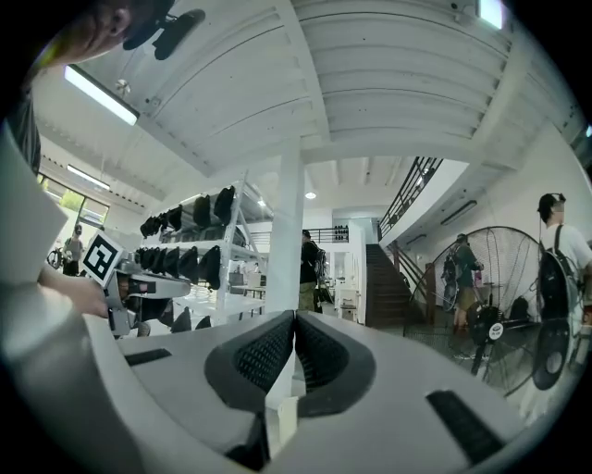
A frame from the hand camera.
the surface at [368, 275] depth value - 263 cm
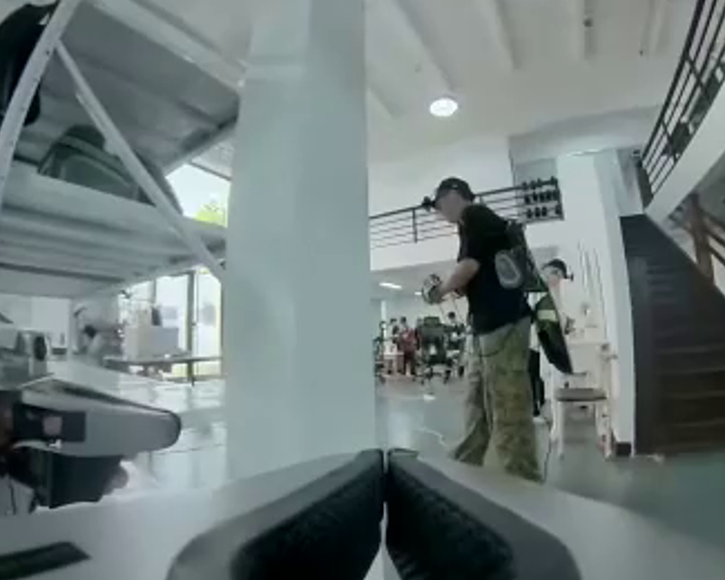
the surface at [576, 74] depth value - 480 cm
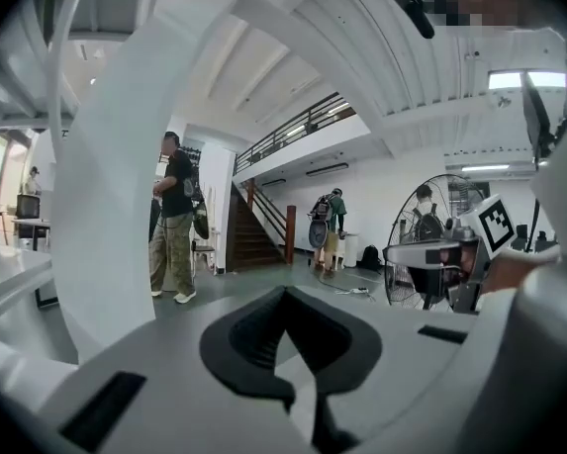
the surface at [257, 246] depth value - 330 cm
